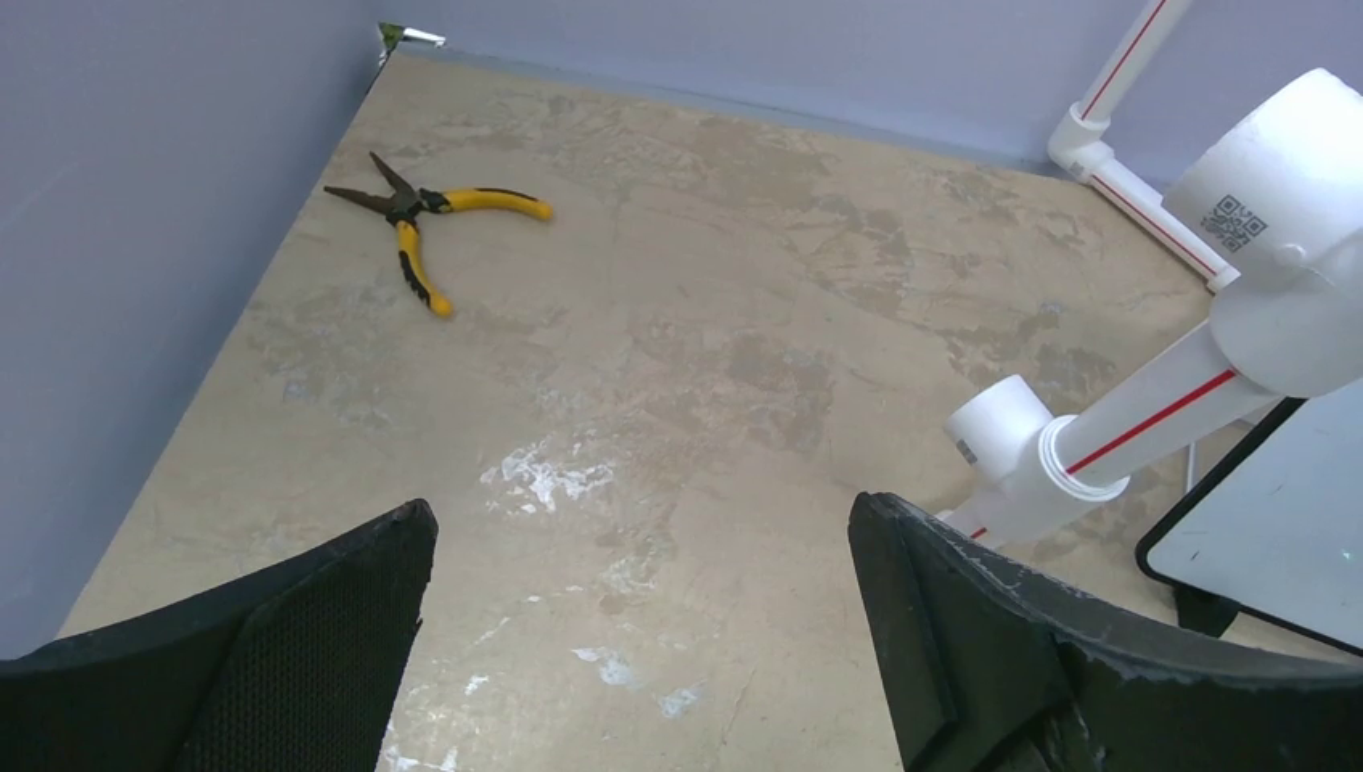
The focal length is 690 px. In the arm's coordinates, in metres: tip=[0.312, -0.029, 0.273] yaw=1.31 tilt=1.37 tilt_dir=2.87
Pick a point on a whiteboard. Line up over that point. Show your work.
Whiteboard: at (1260, 546)
Where the gripper would land: (636, 676)
Offset right in the picture ≈ 0.333 m
Offset up in the picture ≈ 0.059 m
Picture right, in the arm's axes = (cos(yaw), sin(yaw)) = (cos(1.31), sin(1.31)) = (0.258, 0.966)
Picture up, in the arm's axes = (-sin(yaw), cos(yaw)) = (-0.966, 0.258)
Move = offset right · picture right + offset up · picture up = 0.333 · (0.258, 0.966) + 0.059 · (-0.966, 0.258) = (0.029, 0.337) m
New position = tip + move = (0.312, -0.029) + (0.029, 0.337) = (0.341, 0.308) m
Distance to move = √(0.029² + 0.337²) = 0.338 m
Lined up before the move (within 0.02 m)? 0.338 ≥ 0.02, so no
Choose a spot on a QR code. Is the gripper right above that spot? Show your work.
QR code: at (1233, 224)
Where the gripper would land: (636, 676)
Offset right in the picture ≈ 0.126 m
Offset up in the picture ≈ 0.055 m
Picture right, in the arm's axes = (cos(yaw), sin(yaw)) = (cos(1.31), sin(1.31)) = (0.258, 0.966)
Picture up, in the arm's axes = (-sin(yaw), cos(yaw)) = (-0.966, 0.258)
Move = offset right · picture right + offset up · picture up = 0.126 · (0.258, 0.966) + 0.055 · (-0.966, 0.258) = (-0.021, 0.136) m
New position = tip + move = (0.312, -0.029) + (-0.021, 0.136) = (0.291, 0.107) m
Distance to move = √((-0.021)² + 0.136²) = 0.138 m
Lined up (within 0.02 m)? 0.138 ≥ 0.02, so no
